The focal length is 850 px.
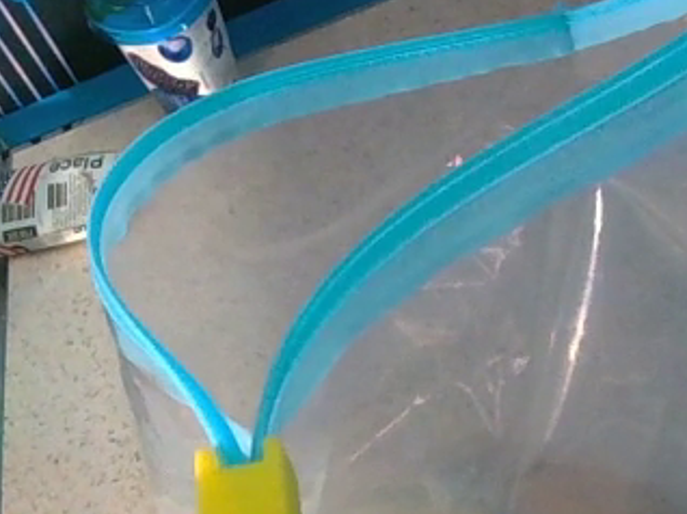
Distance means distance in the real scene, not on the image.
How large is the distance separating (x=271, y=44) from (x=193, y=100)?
0.107m

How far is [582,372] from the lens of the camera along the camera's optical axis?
1.444 ft

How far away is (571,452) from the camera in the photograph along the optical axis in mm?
416

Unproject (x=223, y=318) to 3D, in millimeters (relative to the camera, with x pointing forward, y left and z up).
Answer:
(532, 77, -39)

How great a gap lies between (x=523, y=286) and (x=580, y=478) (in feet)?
0.369

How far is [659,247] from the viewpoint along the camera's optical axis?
468mm

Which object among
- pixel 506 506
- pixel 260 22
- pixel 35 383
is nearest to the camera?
pixel 506 506

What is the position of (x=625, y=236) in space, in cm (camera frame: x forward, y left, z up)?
(47.6, -15.1, 1.0)

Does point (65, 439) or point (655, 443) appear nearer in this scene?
point (655, 443)

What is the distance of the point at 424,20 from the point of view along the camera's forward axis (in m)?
0.632

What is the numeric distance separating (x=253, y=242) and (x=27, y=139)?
27.1 cm

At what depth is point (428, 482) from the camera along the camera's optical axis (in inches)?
16.67

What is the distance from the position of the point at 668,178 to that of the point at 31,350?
39.7 centimetres

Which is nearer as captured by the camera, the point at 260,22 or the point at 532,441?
the point at 532,441

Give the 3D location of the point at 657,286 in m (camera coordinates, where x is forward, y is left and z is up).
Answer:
(0.456, -0.161, -0.016)

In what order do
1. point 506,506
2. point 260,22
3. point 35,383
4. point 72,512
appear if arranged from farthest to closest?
point 260,22 → point 35,383 → point 72,512 → point 506,506

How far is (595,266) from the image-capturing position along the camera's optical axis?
47.2 cm

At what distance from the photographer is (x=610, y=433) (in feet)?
1.369

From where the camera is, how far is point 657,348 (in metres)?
0.437

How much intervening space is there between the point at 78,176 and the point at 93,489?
22.3 cm

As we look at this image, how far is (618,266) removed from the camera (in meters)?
0.469

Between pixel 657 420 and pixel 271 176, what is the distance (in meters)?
0.292

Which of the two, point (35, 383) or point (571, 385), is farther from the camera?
point (35, 383)
